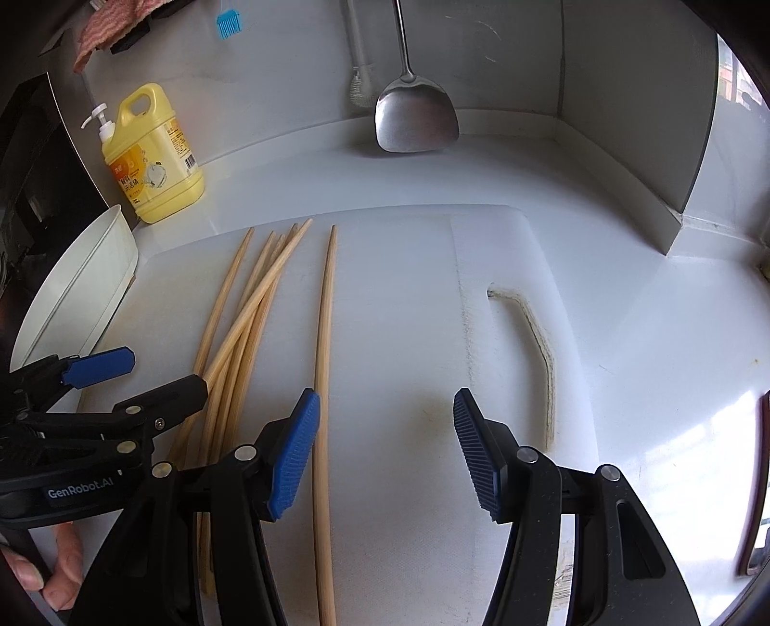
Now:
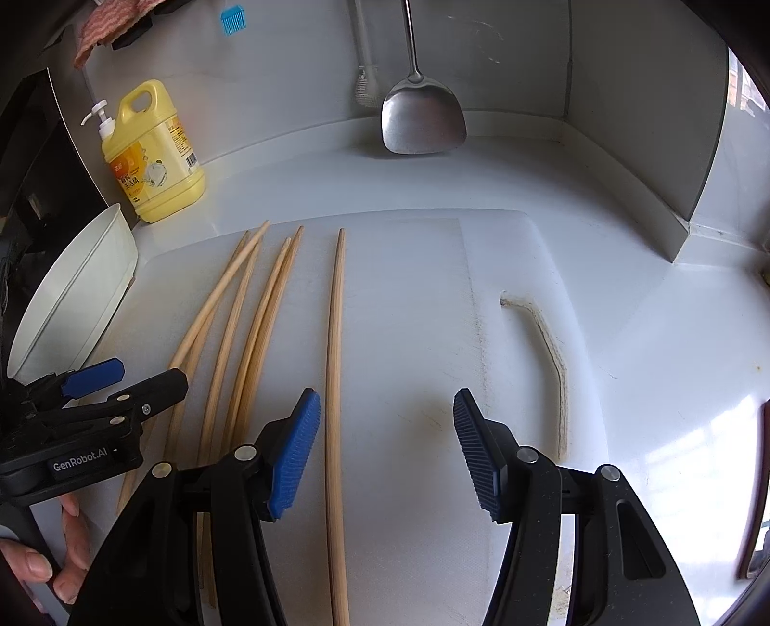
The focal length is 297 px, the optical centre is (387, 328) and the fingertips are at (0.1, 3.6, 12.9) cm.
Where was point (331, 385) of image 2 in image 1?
[321, 378]
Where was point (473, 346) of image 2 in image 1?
[461, 337]
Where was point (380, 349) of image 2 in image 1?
[371, 342]
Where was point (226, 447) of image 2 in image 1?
[218, 441]
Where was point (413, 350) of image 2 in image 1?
[403, 343]
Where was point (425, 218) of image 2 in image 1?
[416, 214]
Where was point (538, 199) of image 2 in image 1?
[531, 195]
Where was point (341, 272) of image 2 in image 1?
[333, 267]
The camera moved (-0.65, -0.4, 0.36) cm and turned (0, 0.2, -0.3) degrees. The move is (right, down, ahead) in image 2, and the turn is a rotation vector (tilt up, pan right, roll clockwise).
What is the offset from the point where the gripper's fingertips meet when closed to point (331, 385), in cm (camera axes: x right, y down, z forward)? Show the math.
Match in image 1: (321, 378)
Lens distortion: too large to triangulate
Depth by eye: about 13.9 cm
Right of the camera = (x - centre x) * depth / focal length = (331 - 387) * 13.9 / 297 = -2.6 cm
Down from the camera = (y - centre y) * depth / focal length = (385 - 328) * 13.9 / 297 = 2.7 cm
Offset = (right, down, depth) - fingertips = (-2.6, 2.7, 13.9) - (0.1, 3.6, 12.9) = (-2.7, -0.9, 1.0) cm
If I closed now, would that point be between the fingertips? maybe
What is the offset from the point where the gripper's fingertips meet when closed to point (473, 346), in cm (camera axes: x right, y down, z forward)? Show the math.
Match in image 1: (461, 337)
Lens distortion: too large to triangulate
Depth by eye: about 14.4 cm
Right of the camera = (x - centre x) * depth / focal length = (473 - 387) * 14.4 / 297 = 4.2 cm
Down from the camera = (y - centre y) * depth / focal length = (346 - 328) * 14.4 / 297 = 0.9 cm
Offset = (right, down, depth) - fingertips = (4.2, 0.9, 14.4) - (0.1, 3.6, 12.9) = (4.1, -2.7, 1.5) cm
If I closed now, would that point be between the fingertips? no
